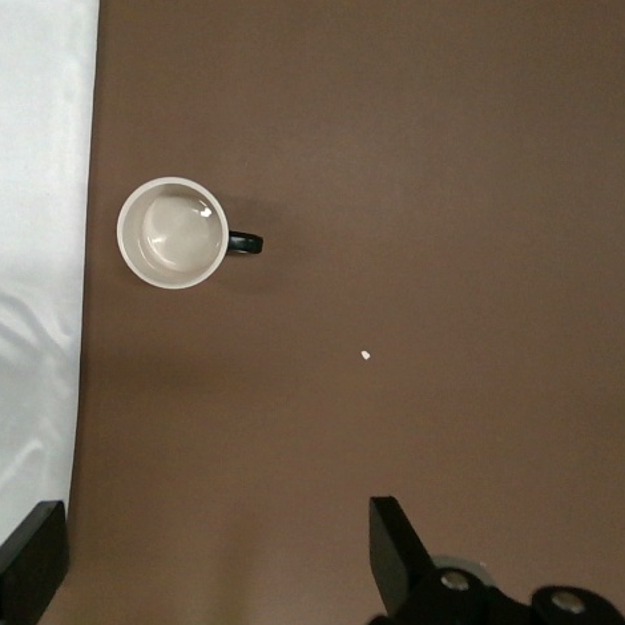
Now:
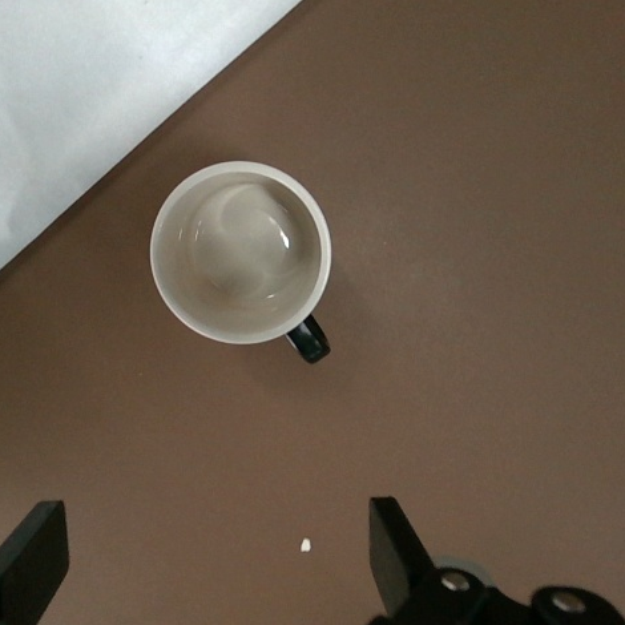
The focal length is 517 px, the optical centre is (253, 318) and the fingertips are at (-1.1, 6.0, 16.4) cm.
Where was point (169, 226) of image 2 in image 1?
[133, 255]
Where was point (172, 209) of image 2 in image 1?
[125, 245]
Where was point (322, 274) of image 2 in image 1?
[216, 207]
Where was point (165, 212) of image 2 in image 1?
[123, 250]
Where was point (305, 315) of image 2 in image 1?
[227, 234]
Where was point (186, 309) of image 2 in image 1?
[174, 281]
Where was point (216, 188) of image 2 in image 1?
[140, 217]
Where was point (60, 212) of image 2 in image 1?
[81, 302]
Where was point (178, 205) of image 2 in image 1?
[126, 241]
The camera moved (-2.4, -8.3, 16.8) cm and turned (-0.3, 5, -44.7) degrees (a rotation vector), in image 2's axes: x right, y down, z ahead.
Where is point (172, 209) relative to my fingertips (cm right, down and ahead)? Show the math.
Match in image 1: (125, 245)
Lens distortion: small
With the camera's turn undone = (125, 245) rotated by (0.3, -5, 44.7) degrees = (173, 154)
Disparity in y = 154 - 209 = -55 px
Pixels from centre = 154 - 318 = -164 px
Depth = (focal length * move down - pixels from centre * move ahead) / disparity = (517 * (-8.3) - (-164) * 16.8) / (-55) = (-4291.1 - (-2755.2)) / (-55) = -1535.9 / (-55) = 27.9 cm
Right of the camera = (x - centre x) * depth / focal length = (172 - 253) * 27.9 / 517 = -4.4 cm
Down from the camera = (y - centre y) * depth / focal length = (209 - 318) * 27.9 / 517 = -5.9 cm
From the fingertips = (right, down, depth) - fingertips = (-4.4, -5.9, 27.9) - (-1.1, 6.0, 16.4) = (-3.3, -11.9, 11.5) cm
Is that point where the fingertips would close? no
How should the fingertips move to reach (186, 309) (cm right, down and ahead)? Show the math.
Match in image 1: (174, 281)
Lens distortion: small
With the camera's turn undone = (174, 281) rotated by (0.3, -5, 44.7) degrees = (183, 216)
Disparity in y = 216 - 309 = -93 px
Pixels from centre = 216 - 318 = -102 px
Depth = (focal length * move down - pixels from centre * move ahead) / disparity = (517 * (-8.3) - (-102) * 16.8) / (-93) = (-4291.1 - (-1713.6)) / (-93) = -2577.5 / (-93) = 27.7 cm
Right of the camera = (x - centre x) * depth / focal length = (186 - 253) * 27.7 / 517 = -3.6 cm
Down from the camera = (y - centre y) * depth / focal length = (309 - 318) * 27.7 / 517 = -0.5 cm
From the fingertips = (right, down, depth) - fingertips = (-3.6, -0.5, 27.7) - (-1.1, 6.0, 16.4) = (-2.5, -6.5, 11.3) cm
Is that point where the fingertips would close? no
